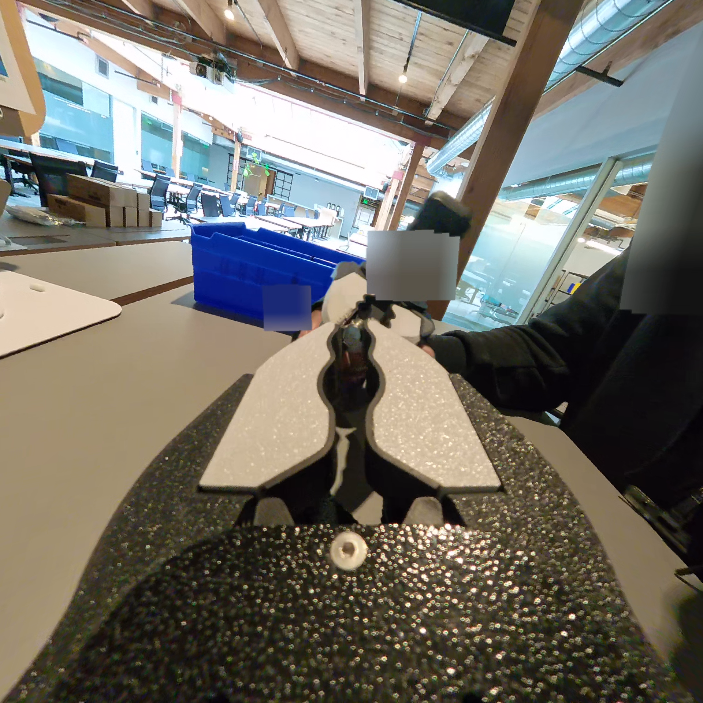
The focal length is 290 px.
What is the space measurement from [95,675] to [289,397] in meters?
0.058

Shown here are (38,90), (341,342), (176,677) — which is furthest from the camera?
(38,90)

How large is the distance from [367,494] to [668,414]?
0.975 ft

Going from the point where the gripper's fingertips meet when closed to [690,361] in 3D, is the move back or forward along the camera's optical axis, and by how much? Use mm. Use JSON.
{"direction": "forward", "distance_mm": 124}

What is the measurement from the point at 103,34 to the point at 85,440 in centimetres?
796.3

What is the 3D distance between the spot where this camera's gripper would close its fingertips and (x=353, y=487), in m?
0.127

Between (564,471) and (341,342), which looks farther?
(564,471)

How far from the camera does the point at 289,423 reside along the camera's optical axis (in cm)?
7.9

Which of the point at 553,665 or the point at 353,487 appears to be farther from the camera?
the point at 353,487

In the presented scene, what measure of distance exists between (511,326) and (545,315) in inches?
2.08

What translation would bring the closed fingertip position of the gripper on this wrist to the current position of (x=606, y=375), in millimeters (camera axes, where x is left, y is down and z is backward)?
(-304, 38, -207)

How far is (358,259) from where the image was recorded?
0.575 meters

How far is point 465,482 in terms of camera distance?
65mm

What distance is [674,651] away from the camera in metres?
0.174

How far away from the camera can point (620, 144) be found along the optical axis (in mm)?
2414

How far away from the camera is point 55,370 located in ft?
0.745

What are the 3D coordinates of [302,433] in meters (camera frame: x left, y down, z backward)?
(0.013, 0.021, -0.076)

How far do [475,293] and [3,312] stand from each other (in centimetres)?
447.5

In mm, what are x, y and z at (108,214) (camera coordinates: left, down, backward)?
(1730, -976, -2100)

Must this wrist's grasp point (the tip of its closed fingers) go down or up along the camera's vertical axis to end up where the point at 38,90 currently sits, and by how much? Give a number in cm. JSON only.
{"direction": "up", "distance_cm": 26.1}

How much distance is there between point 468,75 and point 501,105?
3.555 metres

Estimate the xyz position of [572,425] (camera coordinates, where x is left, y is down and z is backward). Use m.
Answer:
(-0.293, 0.098, -0.391)

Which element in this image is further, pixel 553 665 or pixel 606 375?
pixel 606 375

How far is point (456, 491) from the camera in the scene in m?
0.064

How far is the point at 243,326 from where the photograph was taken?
0.396 meters

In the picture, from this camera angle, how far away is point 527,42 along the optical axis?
1384 millimetres

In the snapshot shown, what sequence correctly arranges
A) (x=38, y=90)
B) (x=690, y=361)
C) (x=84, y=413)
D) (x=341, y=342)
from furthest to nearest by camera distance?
(x=38, y=90), (x=690, y=361), (x=84, y=413), (x=341, y=342)
